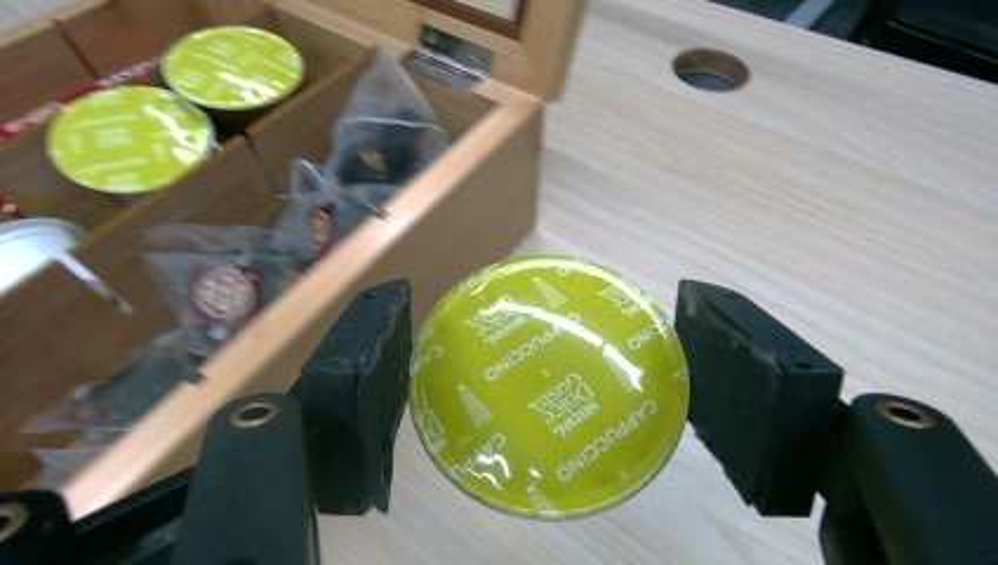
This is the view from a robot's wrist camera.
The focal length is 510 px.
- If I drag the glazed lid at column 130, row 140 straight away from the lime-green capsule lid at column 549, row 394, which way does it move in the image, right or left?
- left
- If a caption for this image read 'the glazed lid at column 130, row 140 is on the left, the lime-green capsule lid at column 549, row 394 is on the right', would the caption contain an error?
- no
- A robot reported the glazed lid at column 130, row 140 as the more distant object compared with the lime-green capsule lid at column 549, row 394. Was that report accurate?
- yes
